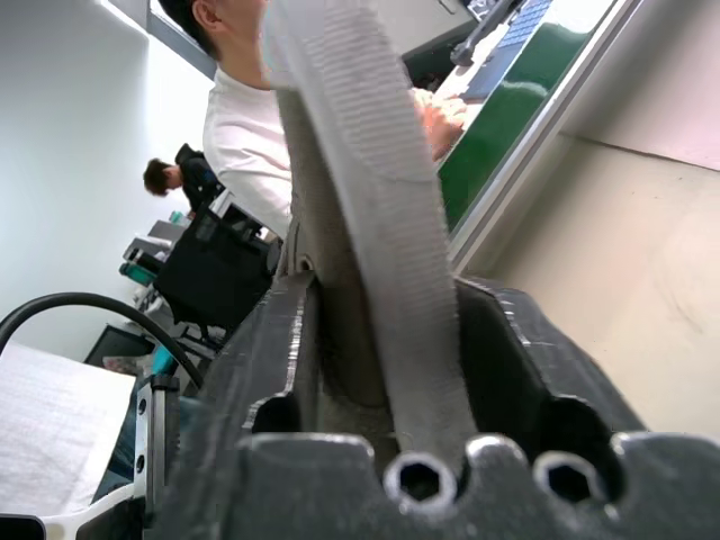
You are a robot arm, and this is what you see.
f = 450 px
Check whether the distance from the camera to the point at <422, 196> is below 4 cm. (yes/no) -> No.
distance from the point at <375, 37> to the point at <311, 341>? Use a full sentence. -> Going straight from the point at <375, 37> to the point at <311, 341> covers 5 cm.
For this image, is the camera closer to the point at <219, 123> or not, when compared with the point at <348, 50>? (yes/no) -> No.
What's the camera's distance to the point at <367, 276>? Use a full sentence. -> In camera coordinates, the point at <367, 276> has a depth of 8 cm.
quick check: the point at <682, 226> or the point at <375, 37> closer to cam? Use a full sentence. -> Checking the point at <682, 226> against the point at <375, 37>, the one with less depth is the point at <375, 37>.
